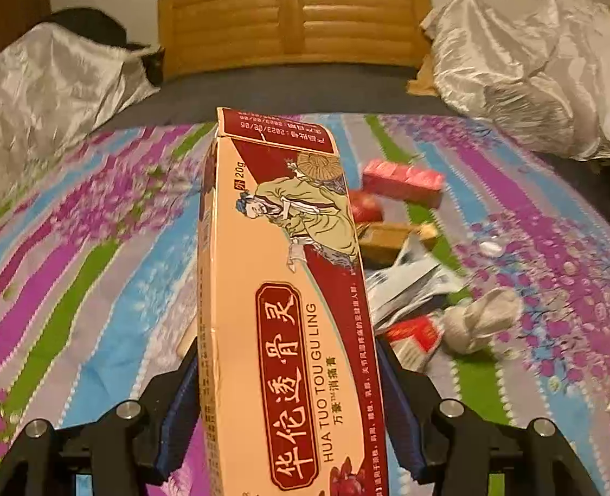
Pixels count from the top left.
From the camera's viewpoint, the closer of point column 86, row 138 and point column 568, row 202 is point column 568, row 202.
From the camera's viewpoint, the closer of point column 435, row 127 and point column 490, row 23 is point column 435, row 127.
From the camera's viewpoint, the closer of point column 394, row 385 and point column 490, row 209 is point column 394, row 385.
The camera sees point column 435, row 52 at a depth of 46.2 in.
